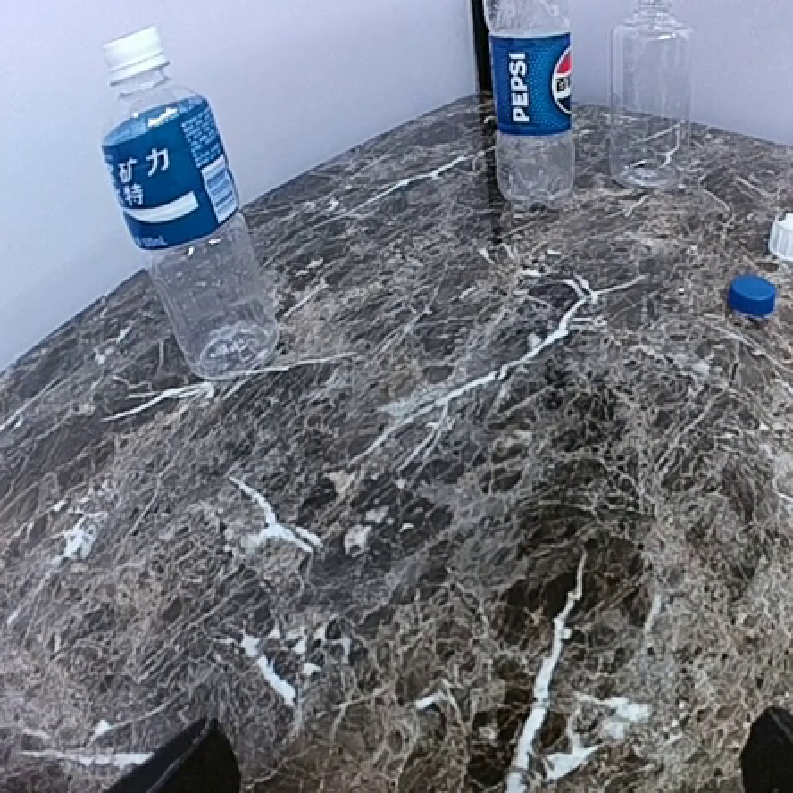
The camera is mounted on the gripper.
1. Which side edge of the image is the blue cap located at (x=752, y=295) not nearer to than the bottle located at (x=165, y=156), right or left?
left
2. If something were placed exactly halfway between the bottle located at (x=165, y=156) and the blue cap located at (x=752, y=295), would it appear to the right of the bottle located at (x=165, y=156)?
yes
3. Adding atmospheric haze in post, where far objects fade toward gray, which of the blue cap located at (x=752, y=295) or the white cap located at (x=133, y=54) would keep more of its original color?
the white cap
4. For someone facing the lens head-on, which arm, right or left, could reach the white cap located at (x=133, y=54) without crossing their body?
right
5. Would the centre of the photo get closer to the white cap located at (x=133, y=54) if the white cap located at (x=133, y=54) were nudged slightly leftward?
no
